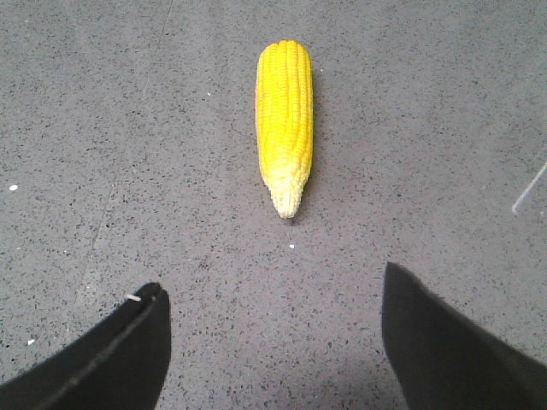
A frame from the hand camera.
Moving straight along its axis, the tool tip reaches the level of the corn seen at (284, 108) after 24.8 cm.
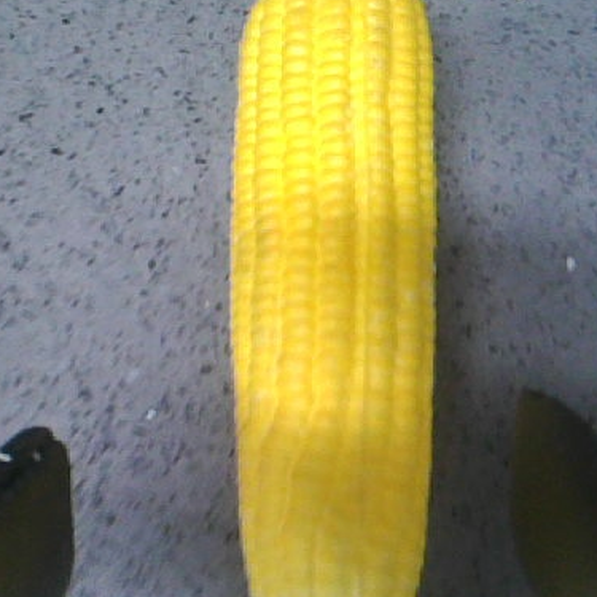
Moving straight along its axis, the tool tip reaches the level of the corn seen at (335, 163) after 7.6 cm.
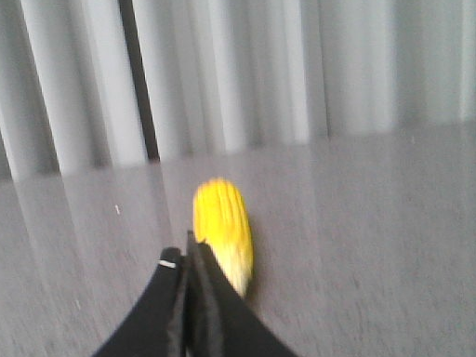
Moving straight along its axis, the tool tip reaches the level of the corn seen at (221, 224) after 23.7 cm.
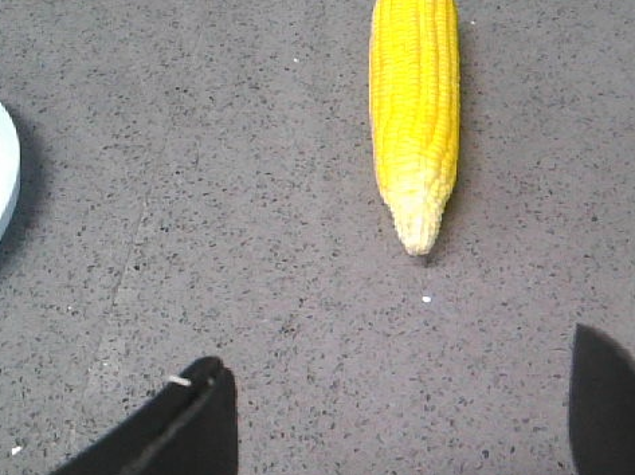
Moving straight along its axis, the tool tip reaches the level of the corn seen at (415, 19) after 28.8 cm.
